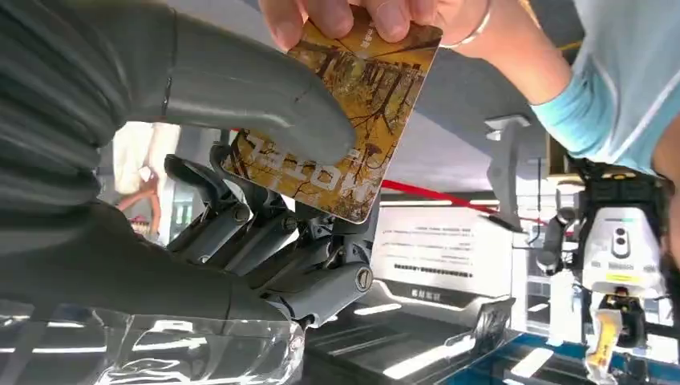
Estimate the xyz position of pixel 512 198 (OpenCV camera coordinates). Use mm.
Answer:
(1557, 28, 3123)

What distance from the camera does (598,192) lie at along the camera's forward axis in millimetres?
1639

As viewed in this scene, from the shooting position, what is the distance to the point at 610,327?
1.424 meters

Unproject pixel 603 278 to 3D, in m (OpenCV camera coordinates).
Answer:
(1.200, 0.381, 1.567)

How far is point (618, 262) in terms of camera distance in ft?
5.004

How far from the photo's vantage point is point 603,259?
5.124ft

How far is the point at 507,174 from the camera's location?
311.2cm

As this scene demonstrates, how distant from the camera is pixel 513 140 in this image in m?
3.170

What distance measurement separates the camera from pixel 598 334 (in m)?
1.450

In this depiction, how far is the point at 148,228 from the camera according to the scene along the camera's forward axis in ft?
9.342

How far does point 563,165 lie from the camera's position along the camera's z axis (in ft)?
6.725
